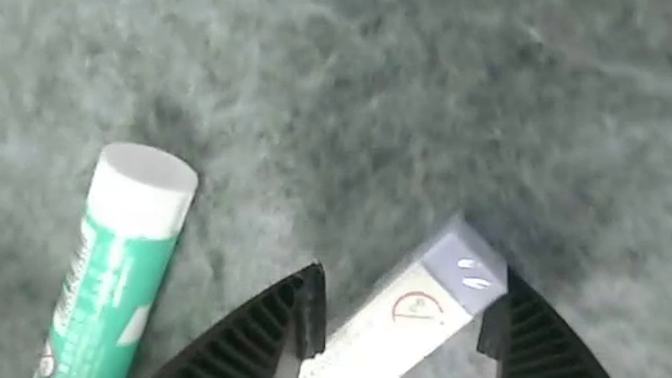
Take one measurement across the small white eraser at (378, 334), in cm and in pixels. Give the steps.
True size ~ 1.7 cm
Endpoints: (358, 310), (407, 370)
Apparent size = sqrt((407 - 358)**2 + (370 - 310)**2) = 77 px
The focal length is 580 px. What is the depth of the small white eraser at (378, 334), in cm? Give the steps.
Depth = focal length * true size / apparent size = 580 * 1.7 / 77 = 12.8 cm
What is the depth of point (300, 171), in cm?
12.8
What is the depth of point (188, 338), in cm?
14.5
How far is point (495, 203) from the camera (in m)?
0.12
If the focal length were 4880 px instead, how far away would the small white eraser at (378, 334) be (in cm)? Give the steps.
Depth = focal length * true size / apparent size = 4880 * 1.7 / 77 = 107.7 cm
